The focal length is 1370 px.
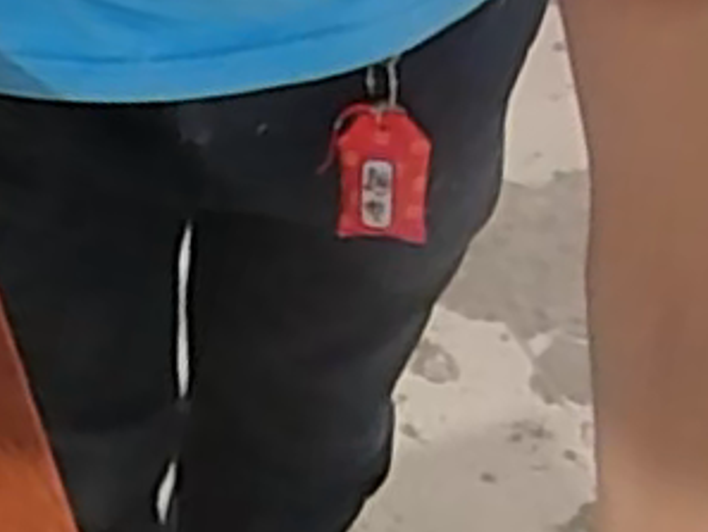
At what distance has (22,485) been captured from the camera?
37.9cm

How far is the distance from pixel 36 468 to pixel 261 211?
34.3 centimetres

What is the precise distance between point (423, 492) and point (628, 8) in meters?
1.358

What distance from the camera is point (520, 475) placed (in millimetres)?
1498

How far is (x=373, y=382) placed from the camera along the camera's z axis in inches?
35.04

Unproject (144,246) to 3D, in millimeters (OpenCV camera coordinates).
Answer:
(-111, -10, 726)

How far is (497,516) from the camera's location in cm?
146.0

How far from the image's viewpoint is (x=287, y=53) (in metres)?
0.633

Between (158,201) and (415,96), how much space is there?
13.9 centimetres

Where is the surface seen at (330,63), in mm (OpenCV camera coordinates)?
(-11, -95, 645)

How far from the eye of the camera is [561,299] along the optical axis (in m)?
1.698

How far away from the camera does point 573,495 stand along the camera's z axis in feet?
4.859

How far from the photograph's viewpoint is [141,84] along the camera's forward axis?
635 millimetres

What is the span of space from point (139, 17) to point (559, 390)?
1.069 m

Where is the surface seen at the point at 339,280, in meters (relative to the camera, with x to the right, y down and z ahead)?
(-0.008, 0.008, 0.776)

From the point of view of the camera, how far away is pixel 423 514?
57.19 inches

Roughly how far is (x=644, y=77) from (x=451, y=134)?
1.839 ft

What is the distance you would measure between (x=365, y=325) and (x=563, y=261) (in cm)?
95.2
